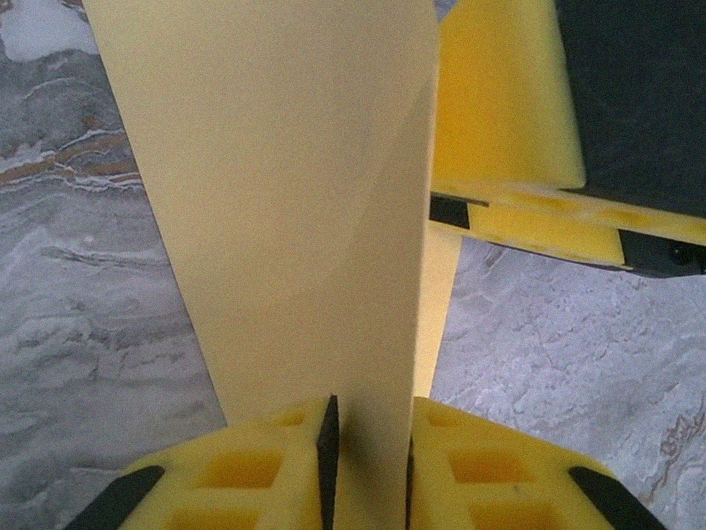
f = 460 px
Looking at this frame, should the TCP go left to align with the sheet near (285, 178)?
Yep
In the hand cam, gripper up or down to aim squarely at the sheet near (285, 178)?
Up
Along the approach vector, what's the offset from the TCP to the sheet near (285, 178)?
0.043 m
